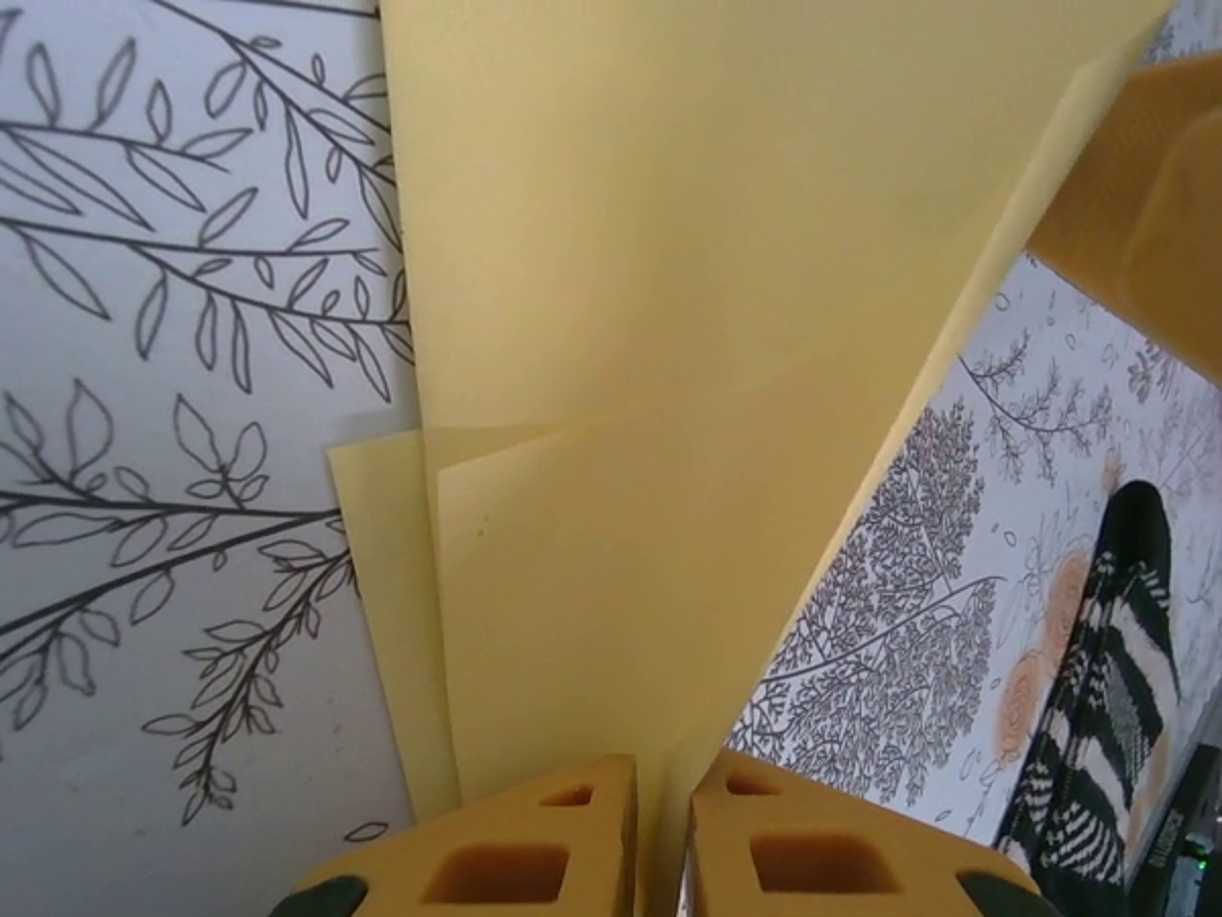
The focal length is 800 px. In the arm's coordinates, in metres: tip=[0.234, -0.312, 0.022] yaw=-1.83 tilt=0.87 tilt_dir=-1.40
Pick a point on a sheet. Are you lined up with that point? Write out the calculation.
Sheet: at (673, 306)
Where the gripper would land if lowered vertically: (659, 788)
Error right in the picture ≈ -0.003 m
Error up in the picture ≈ 0.055 m
Picture right, in the arm's axes = (cos(yaw), sin(yaw)) = (cos(-1.83), sin(-1.83)) = (-0.256, -0.967)
Picture up, in the arm's axes = (-sin(yaw), cos(yaw)) = (0.967, -0.256)
Move = error right * picture right + error up * picture up = -0.003 * (-0.256, -0.967) + 0.055 * (0.967, -0.256) = (0.054, -0.011) m
New position = tip + move = (0.234, -0.312) + (0.054, -0.011) = (0.288, -0.323) m
Length of the move = sqrt(0.054^2 + (-0.011)^2) = 0.055 m
Lined up (within 0.02 m)? 0.055 >= 0.02, so no
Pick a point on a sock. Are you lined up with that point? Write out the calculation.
Sock: at (1111, 673)
Where the gripper would land if lowered vertically: (659, 788)
Error right in the picture ≈ 0.210 m
Error up in the picture ≈ -0.044 m (as if seen from straight overhead; perspective puts the point's pixel above the landing spot)
Picture right, in the arm's axes = (cos(yaw), sin(yaw)) = (cos(-1.83), sin(-1.83)) = (-0.256, -0.967)
Picture up, in the arm's axes = (-sin(yaw), cos(yaw)) = (0.967, -0.256)
Move = error right * picture right + error up * picture up = 0.210 * (-0.256, -0.967) + (-0.044) * (0.967, -0.256) = (-0.096, -0.192) m
New position = tip + move = (0.234, -0.312) + (-0.096, -0.192) = (0.138, -0.504) m
Length of the move = sqrt((-0.096)^2 + (-0.192)^2) = 0.215 m
Lined up (within 0.02 m)? 0.215 >= 0.02, so no
